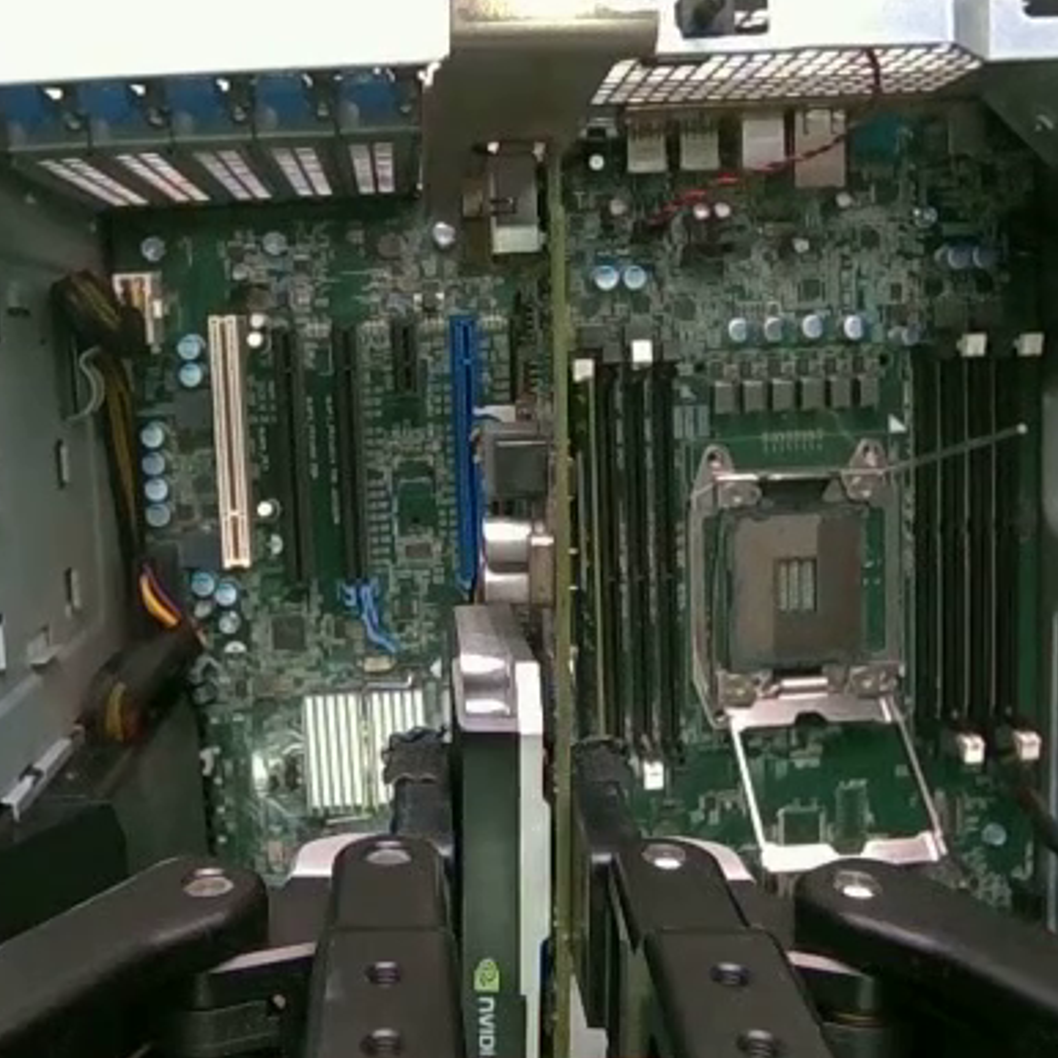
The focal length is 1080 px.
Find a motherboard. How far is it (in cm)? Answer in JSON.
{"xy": [793, 401], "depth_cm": 38.1}
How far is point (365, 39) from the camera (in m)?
0.223
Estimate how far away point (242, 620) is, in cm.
38.1
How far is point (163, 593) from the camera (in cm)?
34.8
